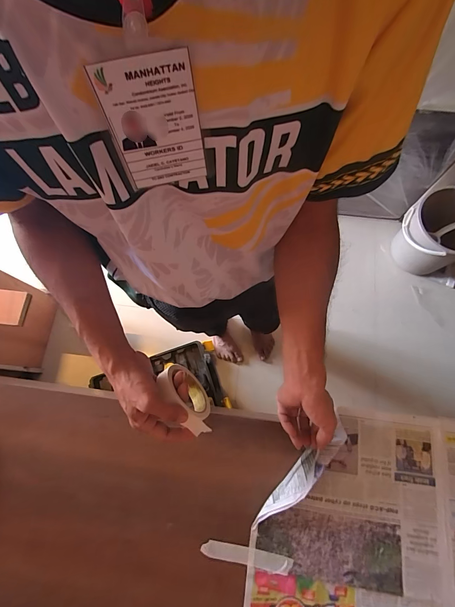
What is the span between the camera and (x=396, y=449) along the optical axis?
1.762 feet

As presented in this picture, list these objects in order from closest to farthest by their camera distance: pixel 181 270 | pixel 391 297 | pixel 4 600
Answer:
pixel 181 270 < pixel 4 600 < pixel 391 297

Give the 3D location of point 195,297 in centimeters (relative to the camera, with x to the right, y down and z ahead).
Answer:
(-4.4, -0.8, 40.8)

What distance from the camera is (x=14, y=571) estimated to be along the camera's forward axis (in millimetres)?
510

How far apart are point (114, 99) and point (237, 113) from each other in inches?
2.99

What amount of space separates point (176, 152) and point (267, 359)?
1224 millimetres

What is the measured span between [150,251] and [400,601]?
0.657 metres

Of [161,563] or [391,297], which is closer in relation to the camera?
[161,563]

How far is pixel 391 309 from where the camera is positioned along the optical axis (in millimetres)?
1454

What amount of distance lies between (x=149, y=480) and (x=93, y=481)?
102 mm

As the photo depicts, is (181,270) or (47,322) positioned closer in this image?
(181,270)

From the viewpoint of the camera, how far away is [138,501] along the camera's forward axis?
544mm

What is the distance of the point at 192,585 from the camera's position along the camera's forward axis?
0.494 metres

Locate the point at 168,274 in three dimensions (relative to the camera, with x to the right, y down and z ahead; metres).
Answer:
(-0.068, -0.034, 0.344)

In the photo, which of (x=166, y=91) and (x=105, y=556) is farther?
(x=105, y=556)

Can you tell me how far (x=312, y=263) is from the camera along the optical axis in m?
0.396

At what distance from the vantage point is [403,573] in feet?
1.590

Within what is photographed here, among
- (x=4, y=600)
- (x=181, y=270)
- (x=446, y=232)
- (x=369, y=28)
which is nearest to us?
(x=369, y=28)

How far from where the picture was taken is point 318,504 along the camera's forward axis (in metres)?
0.515

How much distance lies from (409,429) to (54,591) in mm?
673

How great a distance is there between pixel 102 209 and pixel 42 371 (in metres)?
1.380

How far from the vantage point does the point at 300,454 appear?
52.2cm

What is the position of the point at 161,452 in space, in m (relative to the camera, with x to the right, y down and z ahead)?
(-0.125, 0.284, 0.571)
